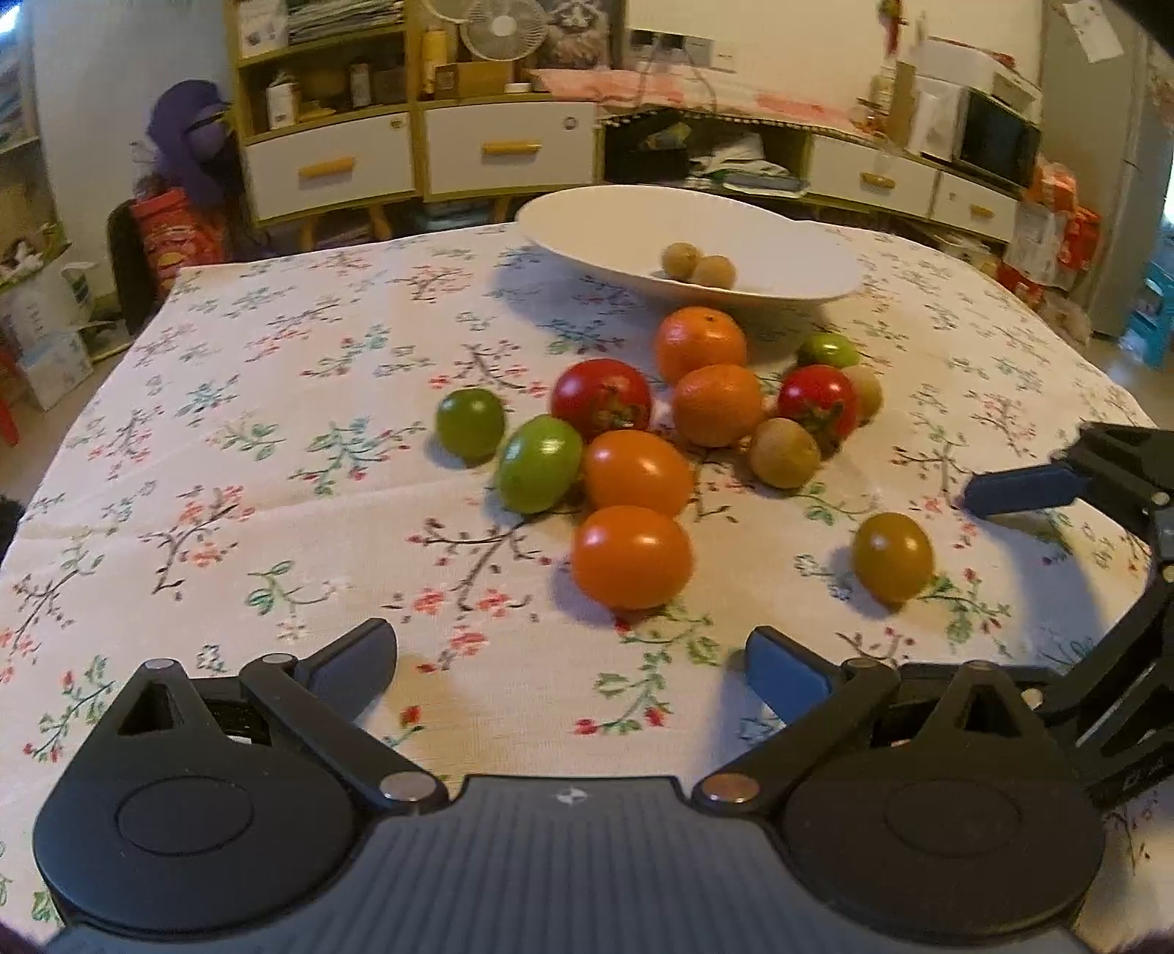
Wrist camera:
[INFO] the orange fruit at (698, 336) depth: 22 cm
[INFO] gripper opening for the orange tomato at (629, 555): 4 cm
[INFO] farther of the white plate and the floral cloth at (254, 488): The white plate
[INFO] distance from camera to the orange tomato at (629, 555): 15 cm
